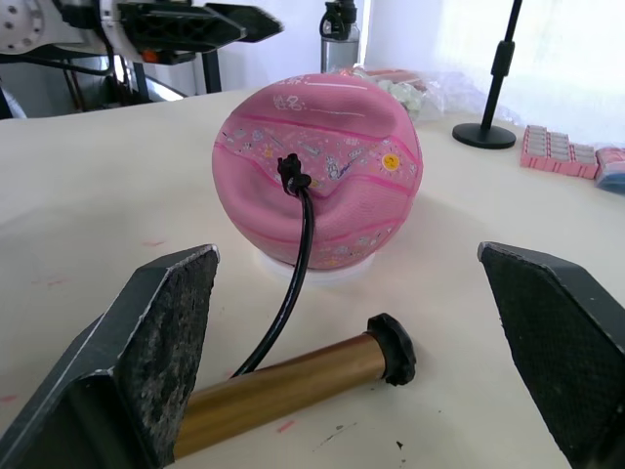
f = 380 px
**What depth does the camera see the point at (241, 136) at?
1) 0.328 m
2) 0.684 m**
1

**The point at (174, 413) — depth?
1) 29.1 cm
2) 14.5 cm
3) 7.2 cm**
3

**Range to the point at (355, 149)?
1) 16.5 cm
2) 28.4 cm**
2

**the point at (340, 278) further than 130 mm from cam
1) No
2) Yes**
2

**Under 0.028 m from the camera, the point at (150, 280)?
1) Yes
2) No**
2

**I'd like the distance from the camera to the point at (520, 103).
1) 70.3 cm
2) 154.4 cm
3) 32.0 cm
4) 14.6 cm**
1

